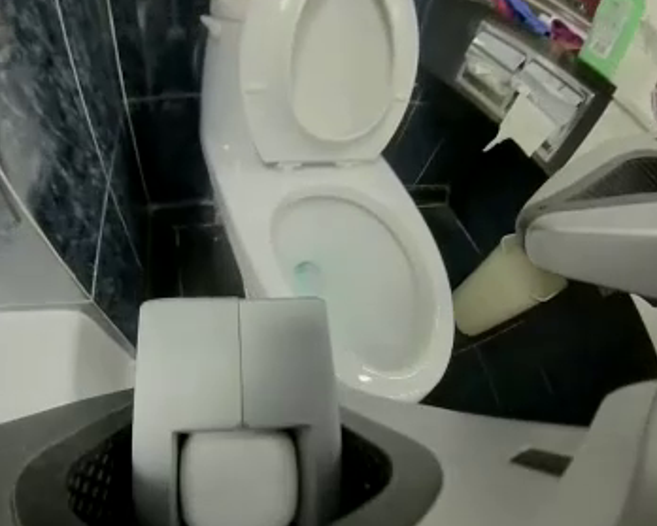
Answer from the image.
Of the spot at (x=210, y=447) and the spot at (x=199, y=32), is the latter farther from the camera? (Y/N)

Y

How far is the spot at (x=201, y=187) from me, looking through this camera (mm)? Say it as you would aloud.

eight hundred eighty-eight millimetres

Depth comparison between the spot at (x=229, y=306) and the spot at (x=189, y=263): which is farther?

the spot at (x=189, y=263)

camera to the spot at (x=303, y=304) distance pls
[mm] Say it as you would aloud.

eighty-six millimetres

does the spot at (x=242, y=391) exceed 100 millimetres in distance from the camera
(Y/N)

N

If you measured straight from the spot at (x=189, y=263) to the spot at (x=201, y=187) with a ruler, what would you get (mm)? Say it as you would aloud.

two hundred eighty-four millimetres

